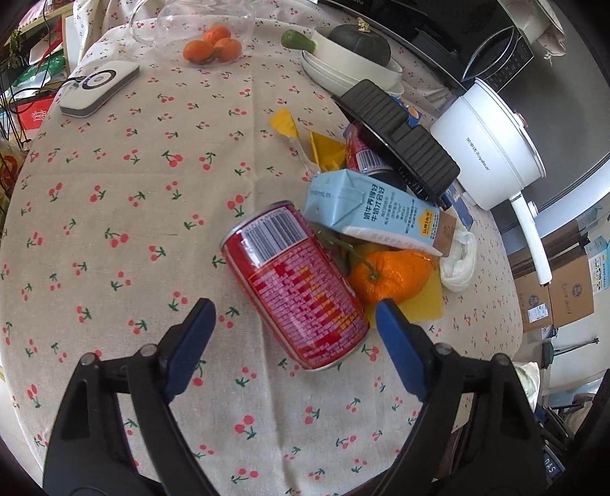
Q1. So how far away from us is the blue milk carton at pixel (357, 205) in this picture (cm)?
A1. Somewhere near 13.1 cm.

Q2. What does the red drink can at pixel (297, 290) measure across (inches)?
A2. Maybe 1.8 in.

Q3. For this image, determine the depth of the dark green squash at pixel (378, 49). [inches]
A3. Somewhere near 9.2 in.

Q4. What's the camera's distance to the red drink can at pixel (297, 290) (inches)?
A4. Its depth is about 4.2 in.

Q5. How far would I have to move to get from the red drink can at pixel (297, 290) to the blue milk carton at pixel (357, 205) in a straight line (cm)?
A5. About 6.0 cm apart.

